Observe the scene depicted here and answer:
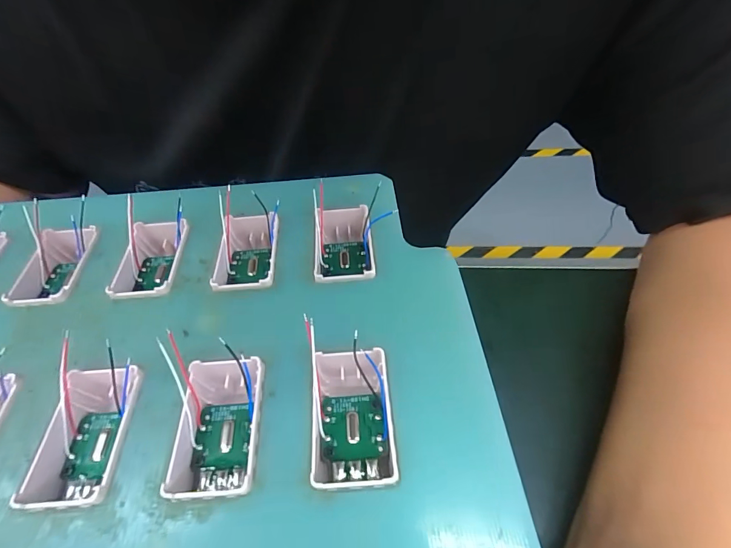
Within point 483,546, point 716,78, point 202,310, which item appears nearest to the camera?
point 483,546

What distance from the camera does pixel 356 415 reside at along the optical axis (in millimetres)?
99

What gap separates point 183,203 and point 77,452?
0.080 meters

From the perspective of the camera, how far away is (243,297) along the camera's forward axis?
11.3cm

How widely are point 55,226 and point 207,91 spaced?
0.364 ft

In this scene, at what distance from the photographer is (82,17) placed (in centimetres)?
17.7

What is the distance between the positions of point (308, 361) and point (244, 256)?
0.053 metres

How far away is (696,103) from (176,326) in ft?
0.801

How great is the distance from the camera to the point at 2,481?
8.3 centimetres

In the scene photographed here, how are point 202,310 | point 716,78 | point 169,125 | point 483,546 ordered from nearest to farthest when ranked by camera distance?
1. point 483,546
2. point 202,310
3. point 716,78
4. point 169,125

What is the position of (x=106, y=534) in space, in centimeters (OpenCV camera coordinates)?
(-5.4, 5.4, 7.8)

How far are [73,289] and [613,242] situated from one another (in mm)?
347

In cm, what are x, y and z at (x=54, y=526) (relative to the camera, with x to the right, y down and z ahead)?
(-6.6, 5.3, 7.8)

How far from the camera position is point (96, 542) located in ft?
0.253

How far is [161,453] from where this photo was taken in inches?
3.42

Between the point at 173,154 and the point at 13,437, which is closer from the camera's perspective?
the point at 13,437

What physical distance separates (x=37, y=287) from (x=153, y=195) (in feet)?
0.161

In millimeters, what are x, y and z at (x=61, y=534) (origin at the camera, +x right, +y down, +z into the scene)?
(-64, 54, 78)

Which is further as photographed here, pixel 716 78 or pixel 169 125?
pixel 169 125

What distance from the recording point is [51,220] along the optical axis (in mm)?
129

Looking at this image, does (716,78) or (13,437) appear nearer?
(13,437)

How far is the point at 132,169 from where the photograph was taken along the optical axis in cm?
23.2

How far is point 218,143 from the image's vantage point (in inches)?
8.50
